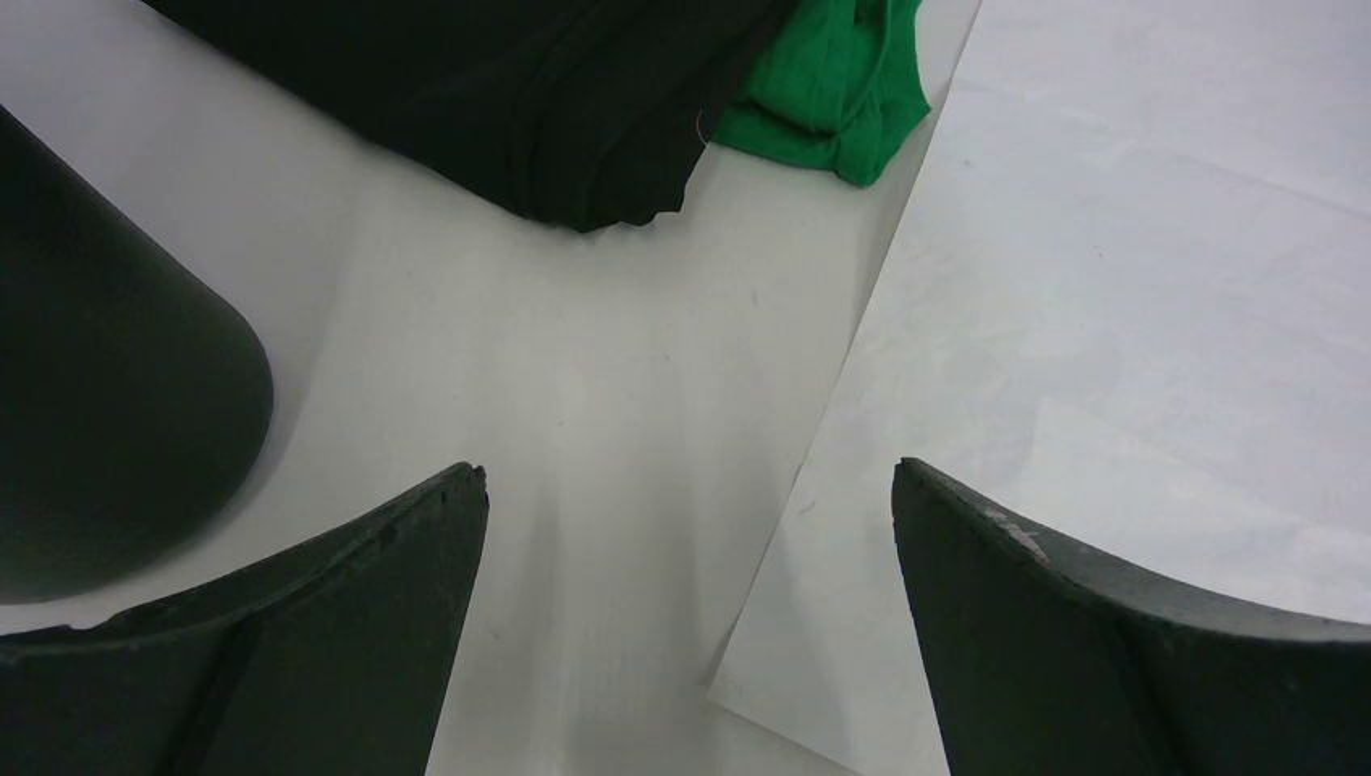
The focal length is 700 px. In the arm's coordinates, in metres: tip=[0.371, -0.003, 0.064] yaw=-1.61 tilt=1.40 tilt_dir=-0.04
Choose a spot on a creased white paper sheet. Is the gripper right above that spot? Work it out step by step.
Creased white paper sheet: at (1111, 348)
Going straight down, the gripper lands at: (687, 549)
Offset right in the image ≈ 0.140 m
Offset up in the image ≈ 0.066 m
Image right, in the arm's axes = (cos(yaw), sin(yaw)) = (cos(-1.61), sin(-1.61)) = (-0.039, -0.999)
Image up, in the arm's axes = (-sin(yaw), cos(yaw)) = (0.999, -0.039)
Move = offset right × image right + offset up × image up = 0.140 × (-0.039, -0.999) + 0.066 × (0.999, -0.039) = (0.060, -0.142) m
Target = tip + move = (0.371, -0.003) + (0.060, -0.142) = (0.431, -0.145) m
Distance to move = √(0.060² + (-0.142)²) = 0.154 m
Lined up (within 0.02 m)? 0.154 ≥ 0.02, so no
